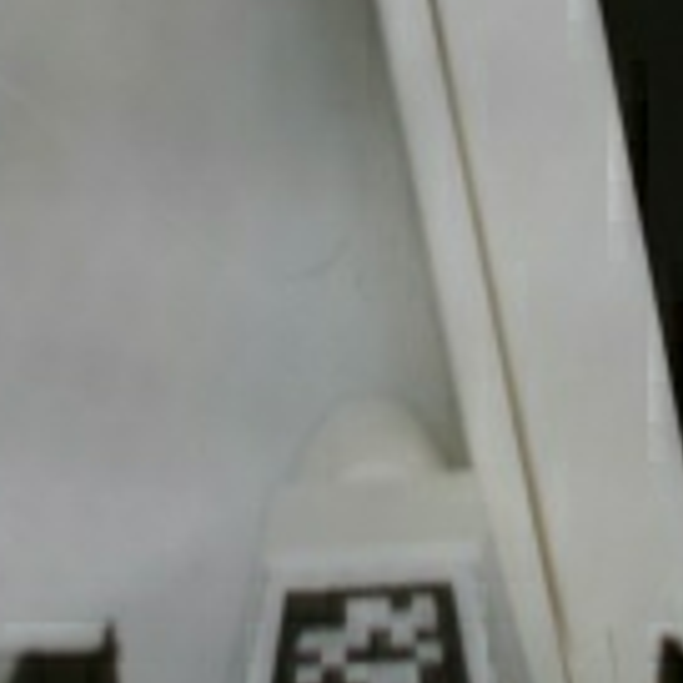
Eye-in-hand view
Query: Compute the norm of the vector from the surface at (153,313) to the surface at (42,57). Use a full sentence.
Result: The distance from the surface at (153,313) to the surface at (42,57) is 0.031 m.
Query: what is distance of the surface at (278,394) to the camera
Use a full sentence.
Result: The image puts the surface at (278,394) at a depth of 0.139 m.
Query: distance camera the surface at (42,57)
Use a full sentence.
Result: The camera is separated from the surface at (42,57) by 0.134 m.
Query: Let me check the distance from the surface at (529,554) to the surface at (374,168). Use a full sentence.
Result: In the real scene, the surface at (529,554) and the surface at (374,168) are separated by 0.045 m, point to point.
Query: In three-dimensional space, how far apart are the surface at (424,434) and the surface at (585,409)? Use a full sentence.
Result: distance from the surface at (424,434) to the surface at (585,409) is roughly 0.033 m
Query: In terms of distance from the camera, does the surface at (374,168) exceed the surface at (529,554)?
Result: Yes.
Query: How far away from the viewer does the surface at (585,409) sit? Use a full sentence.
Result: Along the camera's viewing axis, the surface at (585,409) is 0.111 m out.
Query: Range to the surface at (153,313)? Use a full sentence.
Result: The estimated depth of the surface at (153,313) from the camera is 0.138 m.
